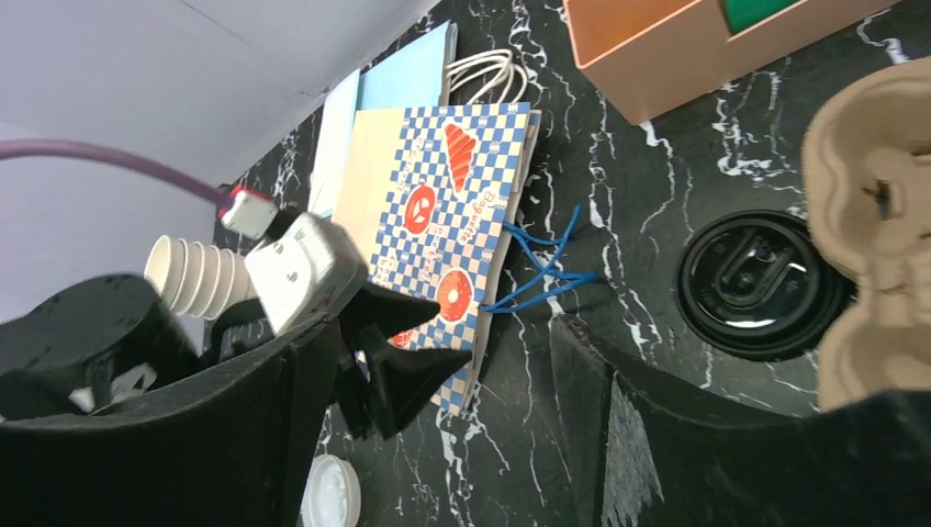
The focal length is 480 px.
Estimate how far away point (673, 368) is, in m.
0.318
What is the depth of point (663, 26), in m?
0.287
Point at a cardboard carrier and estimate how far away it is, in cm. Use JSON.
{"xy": [878, 220], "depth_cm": 24.5}
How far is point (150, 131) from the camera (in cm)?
80.2
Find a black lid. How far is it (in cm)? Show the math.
Location: (758, 280)
Edges: (710, 225), (804, 349)
Size in the image = √((804 − 710)² + (349 − 225)²) = 156 px
Actual size ≈ 8.5 cm
Distance = focal length × actual size ÷ size in the image = 480 × 8.5 ÷ 156 = 26.2 cm
